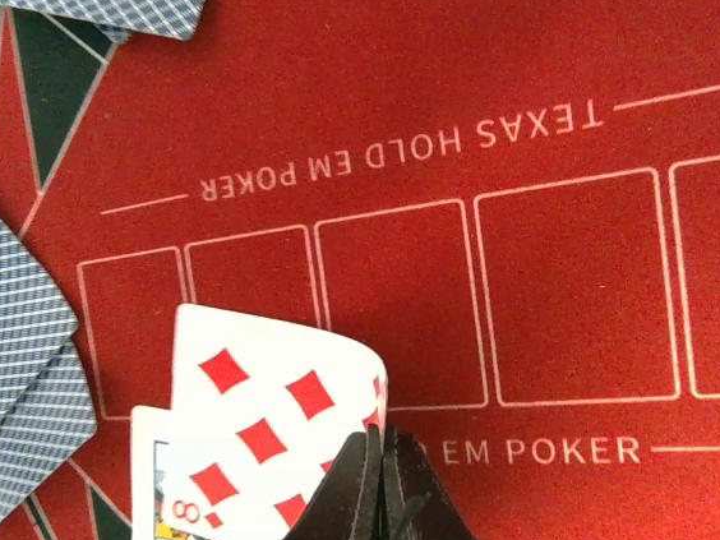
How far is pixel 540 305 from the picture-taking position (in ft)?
0.335

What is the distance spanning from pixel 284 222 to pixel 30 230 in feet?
0.275

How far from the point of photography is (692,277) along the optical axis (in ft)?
0.302

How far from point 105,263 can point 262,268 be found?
0.050m

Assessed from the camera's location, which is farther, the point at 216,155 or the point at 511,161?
the point at 216,155

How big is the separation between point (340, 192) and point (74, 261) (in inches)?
3.28

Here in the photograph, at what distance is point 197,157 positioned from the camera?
5.05 inches

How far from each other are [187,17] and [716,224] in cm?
12.3

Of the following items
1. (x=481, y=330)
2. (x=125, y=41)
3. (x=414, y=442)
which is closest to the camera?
(x=414, y=442)

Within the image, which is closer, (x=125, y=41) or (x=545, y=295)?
(x=545, y=295)

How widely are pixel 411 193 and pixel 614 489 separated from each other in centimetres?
7.5

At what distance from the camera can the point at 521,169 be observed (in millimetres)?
102

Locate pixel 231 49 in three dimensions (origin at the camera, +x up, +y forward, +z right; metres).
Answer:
(0.053, 0.123, -0.031)

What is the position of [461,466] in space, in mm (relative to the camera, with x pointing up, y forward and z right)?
(-44, 110, 23)

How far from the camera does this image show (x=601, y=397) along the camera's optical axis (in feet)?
0.325

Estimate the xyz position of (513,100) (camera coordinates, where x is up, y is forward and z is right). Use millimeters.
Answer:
(35, 101, 31)

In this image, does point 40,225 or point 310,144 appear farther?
point 40,225

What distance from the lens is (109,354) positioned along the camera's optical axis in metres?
0.143

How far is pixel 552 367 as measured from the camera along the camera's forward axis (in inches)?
4.02

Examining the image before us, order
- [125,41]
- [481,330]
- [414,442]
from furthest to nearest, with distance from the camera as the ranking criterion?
[125,41] → [481,330] → [414,442]

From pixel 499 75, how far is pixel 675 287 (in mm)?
54

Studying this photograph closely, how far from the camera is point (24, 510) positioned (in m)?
0.159

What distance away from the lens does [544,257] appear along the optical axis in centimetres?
10.1
